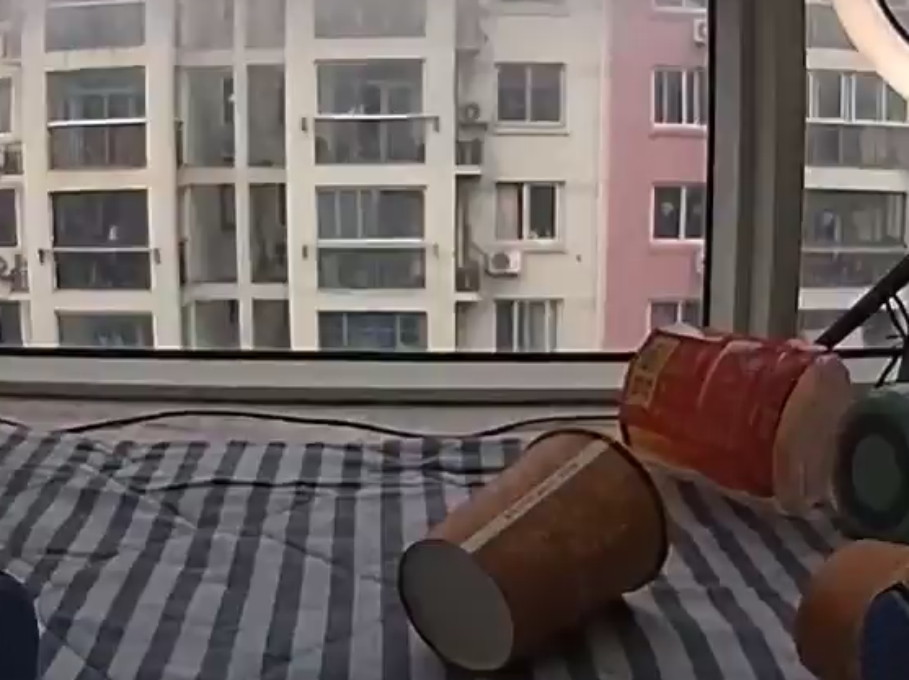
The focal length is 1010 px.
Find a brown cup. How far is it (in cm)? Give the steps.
Position in the image: (568, 530)
Opposite edges: (413, 624), (649, 474)
Size in pixels = sqrt((649 - 413)^2 + (624 - 474)^2) = 280 px
Physical size: about 10.3 cm
Depth = focal length * physical size / size in pixels = 1010 * 10.3 / 280 = 37.2 cm
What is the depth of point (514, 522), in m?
0.339
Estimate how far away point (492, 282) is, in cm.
75.7
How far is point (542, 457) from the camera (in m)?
0.377
